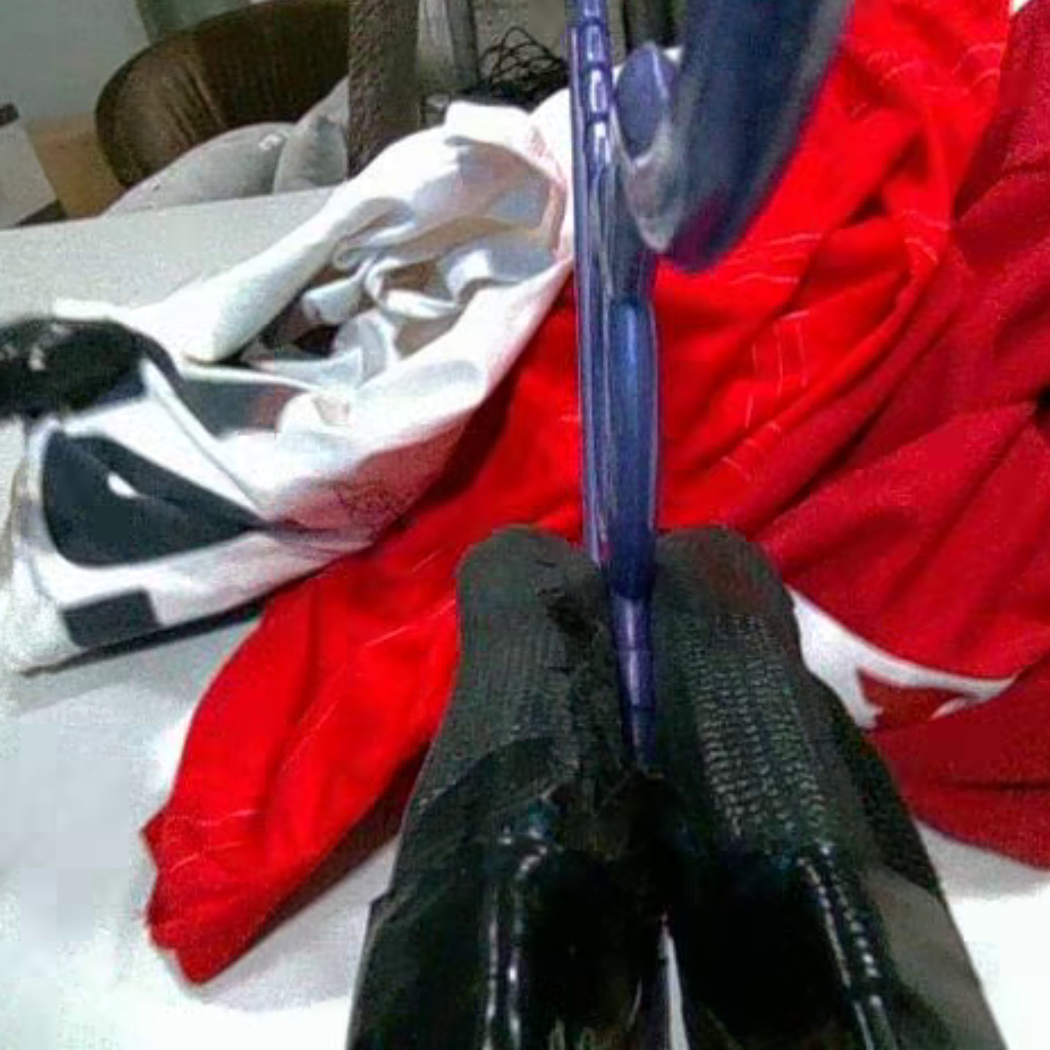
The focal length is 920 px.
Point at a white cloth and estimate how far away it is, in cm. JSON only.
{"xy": [218, 481], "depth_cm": 28.8}
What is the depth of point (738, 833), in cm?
5.8
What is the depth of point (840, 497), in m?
0.216
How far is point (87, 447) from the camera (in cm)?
29.6
